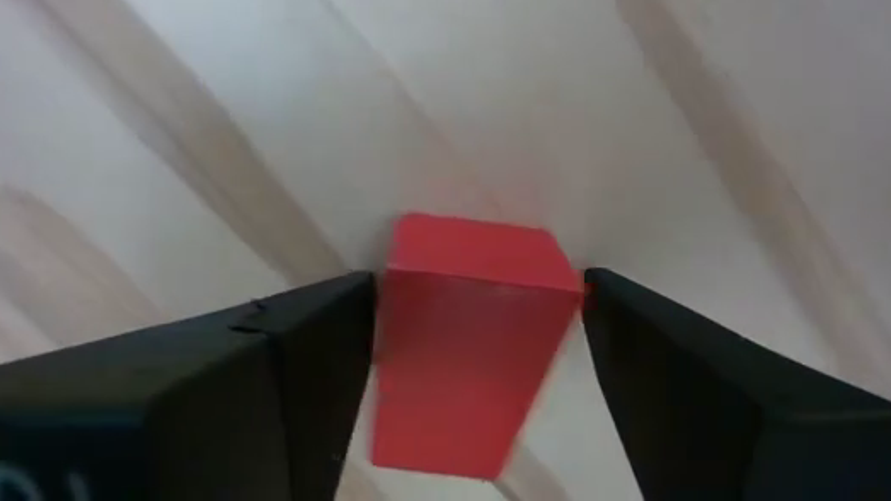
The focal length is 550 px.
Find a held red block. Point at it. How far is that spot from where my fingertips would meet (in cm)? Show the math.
Where the fingertips would meet: pixel (477, 296), depth ≈ 11.0 cm
Held red block: pixel (472, 357), depth ≈ 9.7 cm
Forward = object depth - fingertip depth = 9.7 - 11.0 = -1.3 cm
Right of the fingertips ≈ -0.2 cm
Down from the fingertips ≈ 0.9 cm
Total distance = √(forward² + right² + down²) = √((-1.3)² + (-0.2)² + 0.9²) = 1.6 cm
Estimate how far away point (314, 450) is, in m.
0.070
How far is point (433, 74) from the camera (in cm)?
10.3
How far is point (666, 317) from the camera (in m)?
0.081
